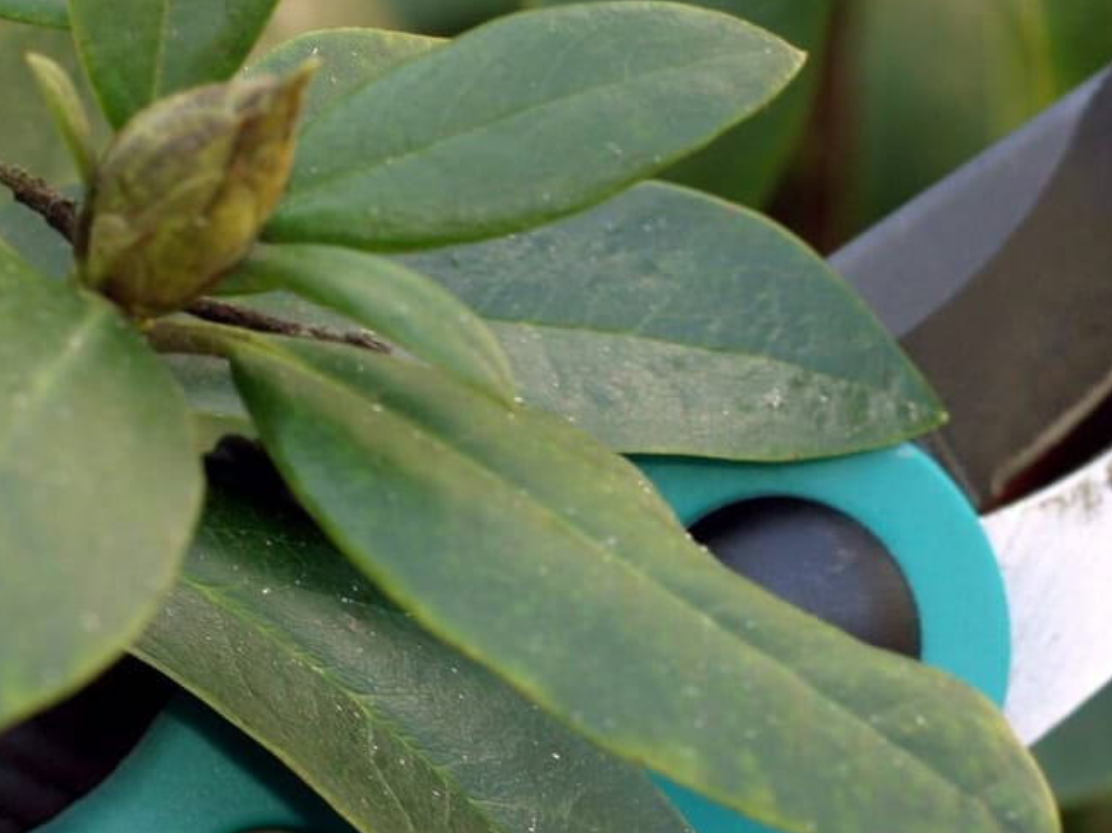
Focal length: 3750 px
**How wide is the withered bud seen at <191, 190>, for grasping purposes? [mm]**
Roughly 13 mm.

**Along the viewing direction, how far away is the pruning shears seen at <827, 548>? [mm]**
Roughly 353 mm.

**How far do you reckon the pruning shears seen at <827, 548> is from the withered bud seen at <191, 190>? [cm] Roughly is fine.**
Roughly 9 cm.

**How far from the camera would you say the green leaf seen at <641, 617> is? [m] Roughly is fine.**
Roughly 0.29 m.

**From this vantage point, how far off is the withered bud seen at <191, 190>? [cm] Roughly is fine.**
Roughly 29 cm.

